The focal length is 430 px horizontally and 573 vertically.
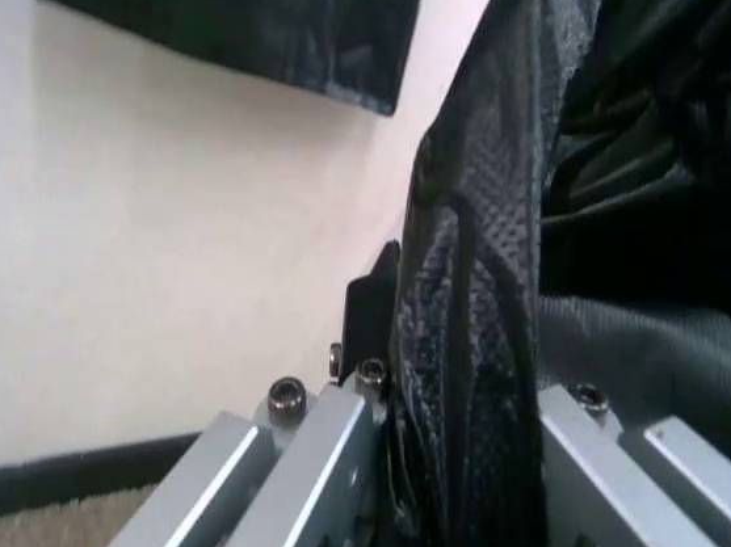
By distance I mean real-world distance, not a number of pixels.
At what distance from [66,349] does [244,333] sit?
176mm

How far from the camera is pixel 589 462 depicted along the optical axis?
0.230ft

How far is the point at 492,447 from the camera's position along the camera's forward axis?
0.082 m

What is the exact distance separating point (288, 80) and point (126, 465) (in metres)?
0.387

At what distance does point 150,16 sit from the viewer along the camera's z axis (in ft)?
0.933

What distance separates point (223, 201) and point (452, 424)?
15.16 inches

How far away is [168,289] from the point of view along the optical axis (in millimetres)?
438

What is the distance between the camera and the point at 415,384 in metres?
0.087

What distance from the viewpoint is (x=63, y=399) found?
42.9cm

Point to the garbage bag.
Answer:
[478, 331]

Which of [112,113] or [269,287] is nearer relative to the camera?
[112,113]

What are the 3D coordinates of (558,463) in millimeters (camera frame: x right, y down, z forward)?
(35, 26, 76)

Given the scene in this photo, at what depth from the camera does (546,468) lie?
0.079m

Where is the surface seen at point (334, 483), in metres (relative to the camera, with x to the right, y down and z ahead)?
(-0.005, 0.027, 0.072)

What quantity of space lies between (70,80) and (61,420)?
0.877ft

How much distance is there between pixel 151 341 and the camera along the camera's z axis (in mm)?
453

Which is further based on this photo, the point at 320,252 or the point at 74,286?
the point at 320,252

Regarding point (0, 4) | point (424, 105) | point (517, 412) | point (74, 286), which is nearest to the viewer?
point (517, 412)
